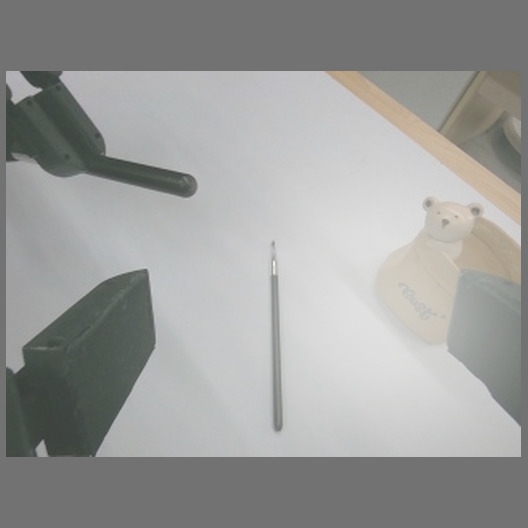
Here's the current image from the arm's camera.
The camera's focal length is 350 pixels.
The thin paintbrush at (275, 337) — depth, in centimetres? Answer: 24.9 cm.
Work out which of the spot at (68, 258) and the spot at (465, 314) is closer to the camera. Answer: The spot at (465, 314).
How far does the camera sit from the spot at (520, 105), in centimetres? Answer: 119.4 cm.
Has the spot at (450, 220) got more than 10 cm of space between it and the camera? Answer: Yes.
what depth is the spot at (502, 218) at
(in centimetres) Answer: 38.3 cm.
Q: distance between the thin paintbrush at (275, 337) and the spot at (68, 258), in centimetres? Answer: 16.3 cm.
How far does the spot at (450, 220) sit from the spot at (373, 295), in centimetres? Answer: 9.9 cm.
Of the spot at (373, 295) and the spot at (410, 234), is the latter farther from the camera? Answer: Yes.
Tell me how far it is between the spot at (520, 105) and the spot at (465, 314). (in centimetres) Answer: 150.0 cm.
